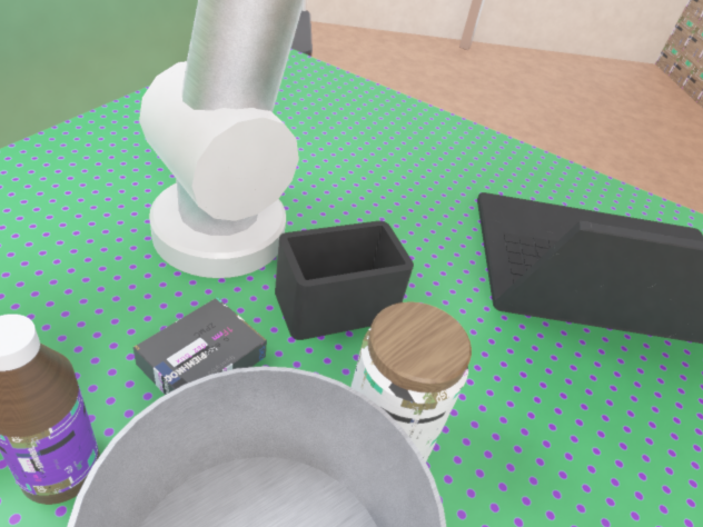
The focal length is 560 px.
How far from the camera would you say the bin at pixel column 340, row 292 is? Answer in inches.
20.1 inches
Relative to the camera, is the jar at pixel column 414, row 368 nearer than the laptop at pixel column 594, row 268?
yes
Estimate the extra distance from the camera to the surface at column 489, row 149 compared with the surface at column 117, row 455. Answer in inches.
21.2 inches
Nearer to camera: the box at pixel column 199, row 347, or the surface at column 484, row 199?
the box at pixel column 199, row 347
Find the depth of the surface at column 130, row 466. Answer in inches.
13.6 inches
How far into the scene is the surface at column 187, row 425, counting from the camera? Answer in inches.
14.9 inches
